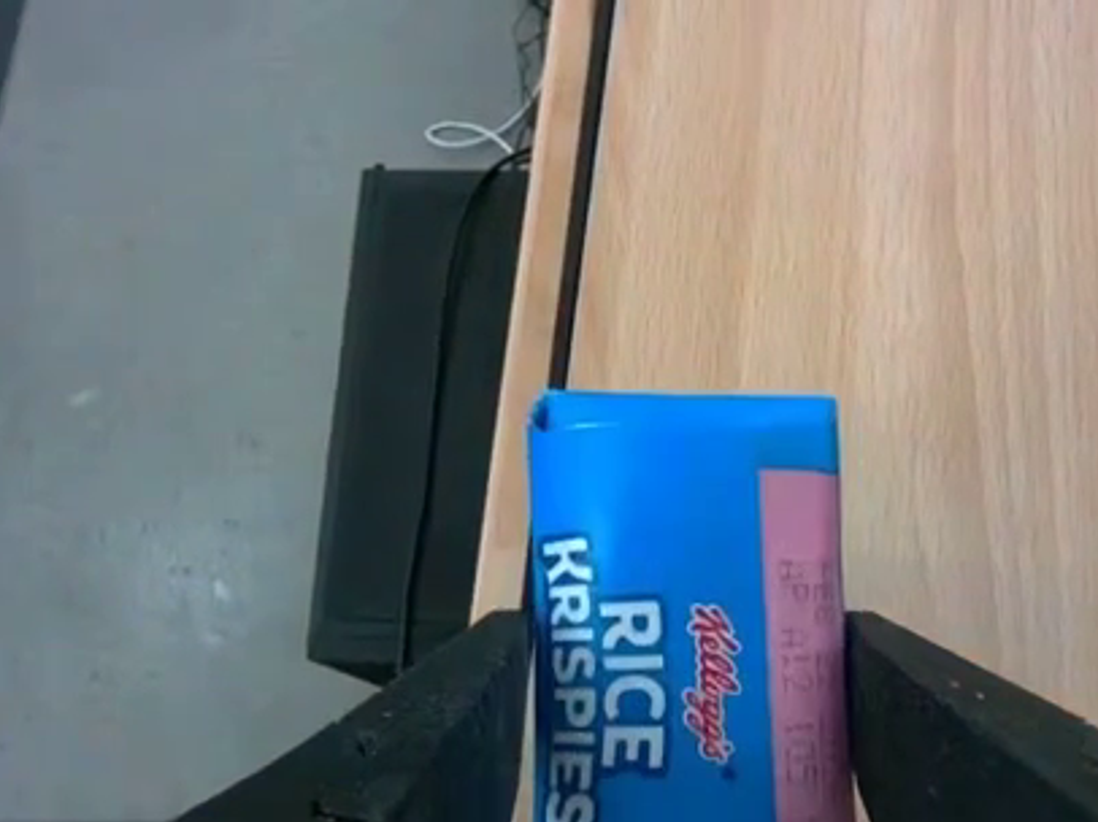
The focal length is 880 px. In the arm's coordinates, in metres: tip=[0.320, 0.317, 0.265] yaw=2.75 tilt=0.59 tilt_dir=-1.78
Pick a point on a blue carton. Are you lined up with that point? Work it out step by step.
Blue carton: pixel (696, 809)
Spot straight below the gripper: (686, 647)
Gap right in the image ≈ 0.001 m
Gap up in the image ≈ -0.018 m
Image right, in the arm's axes = (cos(yaw), sin(yaw)) = (cos(2.75), sin(2.75)) = (-0.924, 0.382)
Image up, in the arm's axes = (-sin(yaw), cos(yaw)) = (-0.382, -0.924)
Move = gap right × image right + gap up × image up = 0.001 × (-0.924, 0.382) + (-0.018) × (-0.382, -0.924) = (0.006, 0.017) m
Goal = tip + move = (0.320, 0.317) + (0.006, 0.017) = (0.326, 0.334) m
Length of the move = √(0.006² + 0.017²) = 0.018 m
Lined up (within 0.02 m)? 0.018 < 0.02, so yes
